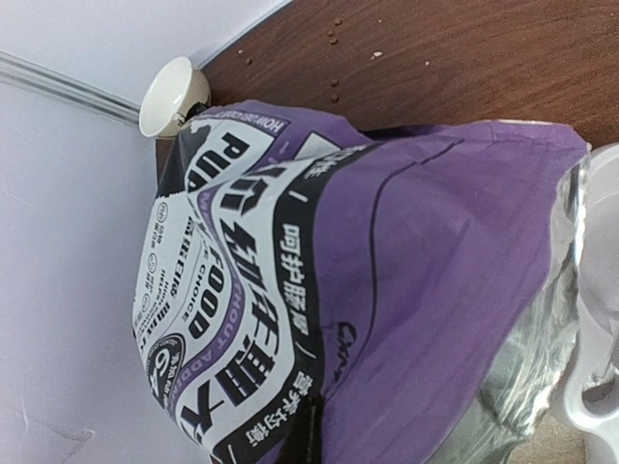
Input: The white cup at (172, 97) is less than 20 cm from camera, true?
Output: no
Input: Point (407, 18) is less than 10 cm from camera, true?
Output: no
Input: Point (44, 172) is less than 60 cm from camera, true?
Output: yes
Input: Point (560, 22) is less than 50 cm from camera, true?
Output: yes
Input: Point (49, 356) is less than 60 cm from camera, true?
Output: yes
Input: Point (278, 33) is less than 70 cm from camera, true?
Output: yes
